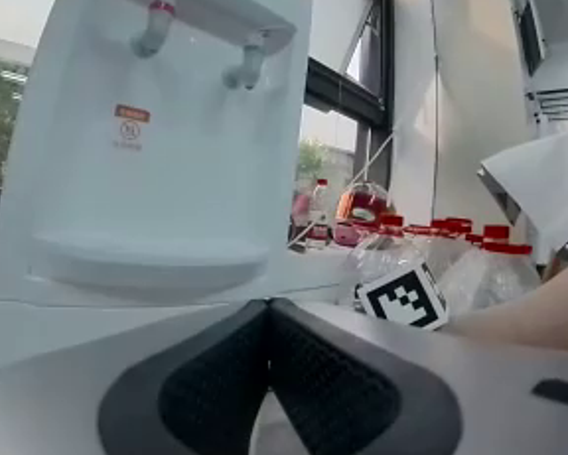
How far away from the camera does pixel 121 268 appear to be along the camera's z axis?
0.228 metres

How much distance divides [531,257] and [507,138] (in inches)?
32.90

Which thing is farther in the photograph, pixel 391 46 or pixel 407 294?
pixel 391 46

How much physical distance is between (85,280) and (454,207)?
56.93 inches

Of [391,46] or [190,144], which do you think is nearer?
[190,144]

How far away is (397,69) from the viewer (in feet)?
4.833

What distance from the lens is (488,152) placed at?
116.6cm

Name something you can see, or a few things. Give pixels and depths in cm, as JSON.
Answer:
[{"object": "dispenser", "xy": [154, 123], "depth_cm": 26.8}]

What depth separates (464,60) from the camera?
119.4 centimetres

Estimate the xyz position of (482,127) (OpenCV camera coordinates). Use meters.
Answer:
(0.915, -0.418, 1.175)

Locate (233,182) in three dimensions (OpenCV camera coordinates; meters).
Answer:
(-0.058, -0.051, 0.334)

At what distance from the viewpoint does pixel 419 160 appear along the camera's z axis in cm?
141.2

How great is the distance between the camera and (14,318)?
0.196 metres

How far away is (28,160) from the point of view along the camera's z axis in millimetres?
183

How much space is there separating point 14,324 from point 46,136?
0.521 feet

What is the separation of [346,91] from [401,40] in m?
0.617

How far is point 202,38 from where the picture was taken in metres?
0.278

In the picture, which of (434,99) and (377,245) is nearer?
(377,245)
